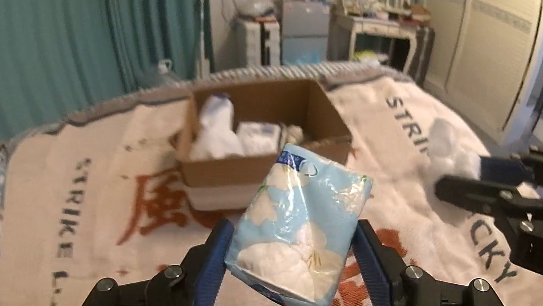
(1) For my depth test, please say which of the blue tissue pack and the blanket at column 96, row 202 is the farther object. Tell me briefly.
Solution: The blanket, I'd say.
(2) What's the grasp width for the blue tissue pack? Answer in a sentence.
Solution: My estimate is 5.4 cm.
(3) distance from camera to the cardboard box? Tell me briefly.
Solution: Around 28.5 cm.
